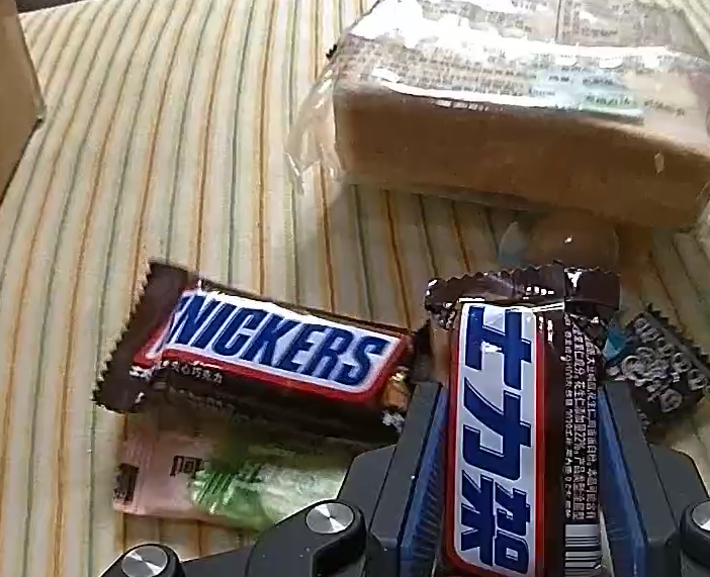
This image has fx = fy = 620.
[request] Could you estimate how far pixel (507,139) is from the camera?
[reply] 15.1 centimeters
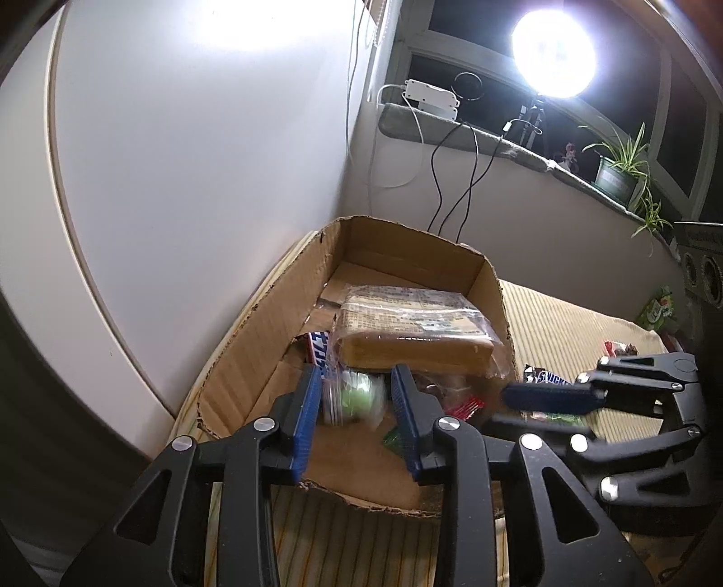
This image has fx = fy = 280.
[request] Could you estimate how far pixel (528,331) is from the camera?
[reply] 29.8 centimeters
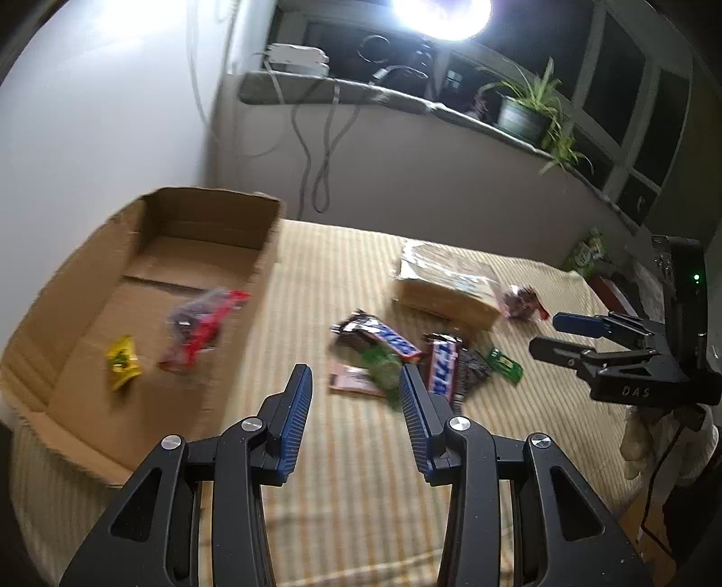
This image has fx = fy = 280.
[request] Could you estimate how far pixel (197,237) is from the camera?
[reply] 27.3 centimeters
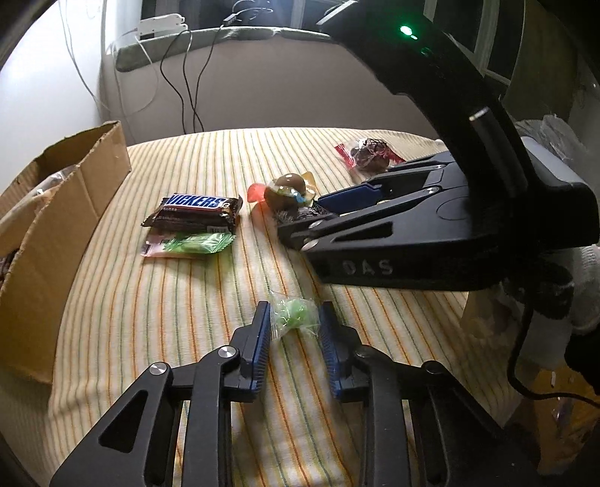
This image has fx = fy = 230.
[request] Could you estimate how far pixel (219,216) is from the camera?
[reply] 15.3 centimeters
